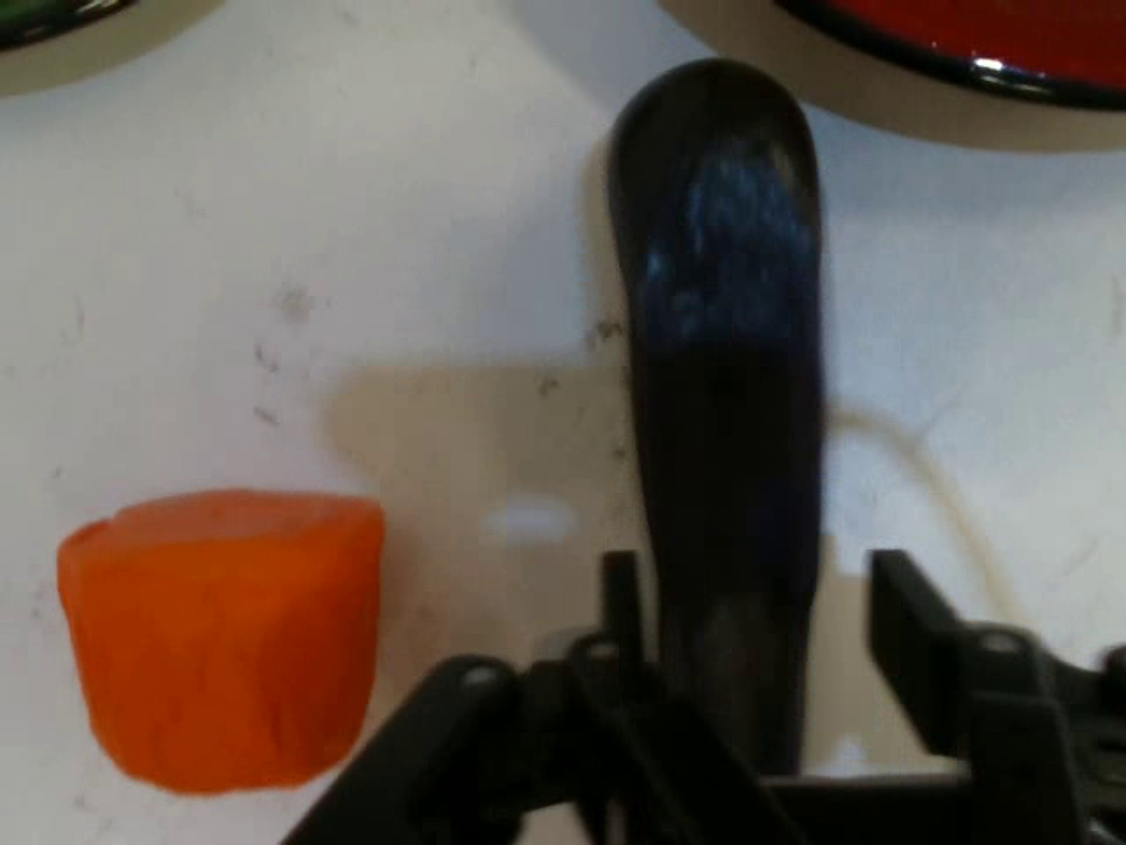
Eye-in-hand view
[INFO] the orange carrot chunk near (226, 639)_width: 5.6 cm
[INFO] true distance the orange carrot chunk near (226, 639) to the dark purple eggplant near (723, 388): 10.1 cm
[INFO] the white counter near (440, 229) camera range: 23.9 cm
